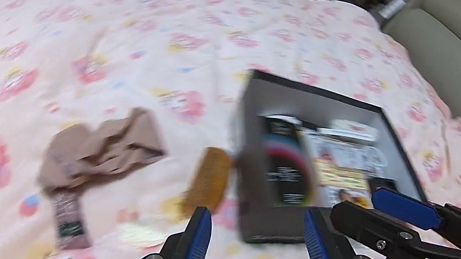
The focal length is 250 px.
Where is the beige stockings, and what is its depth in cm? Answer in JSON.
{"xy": [100, 150], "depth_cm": 28.4}
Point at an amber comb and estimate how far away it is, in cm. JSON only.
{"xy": [207, 183], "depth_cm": 34.0}
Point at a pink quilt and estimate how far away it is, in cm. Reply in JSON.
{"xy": [92, 46], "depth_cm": 42.6}
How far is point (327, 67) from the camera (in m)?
0.70
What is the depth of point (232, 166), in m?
0.37
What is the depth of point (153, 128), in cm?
34.9
